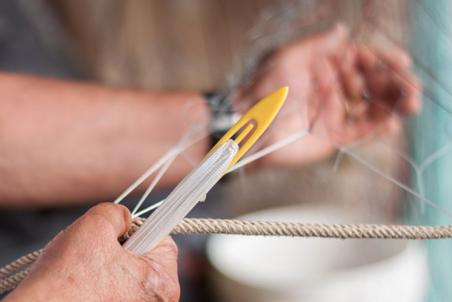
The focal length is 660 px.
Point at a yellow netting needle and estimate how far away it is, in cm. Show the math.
Location: (254, 122)
Endpoints: (207, 155), (287, 87)
Size in the image = sqrt((287 - 207)^2 + (155 - 87)^2) = 105 px
Real size ≈ 8.5 cm
Depth = focal length * real size / size in the image = 660 * 8.5 / 105 = 53.4 cm
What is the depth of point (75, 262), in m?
0.448
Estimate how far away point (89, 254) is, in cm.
45.4
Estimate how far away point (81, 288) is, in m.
0.441
